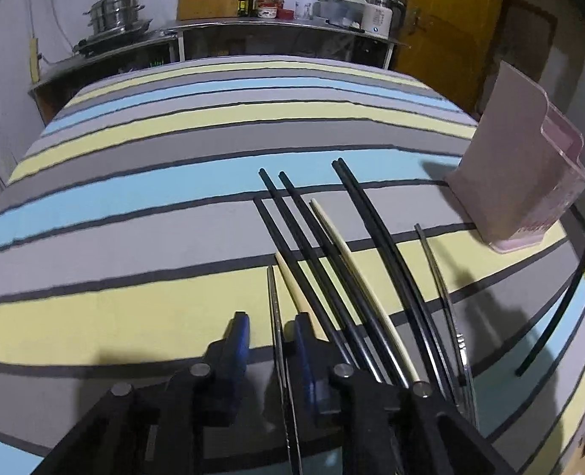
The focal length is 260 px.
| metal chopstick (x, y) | (277, 321) |
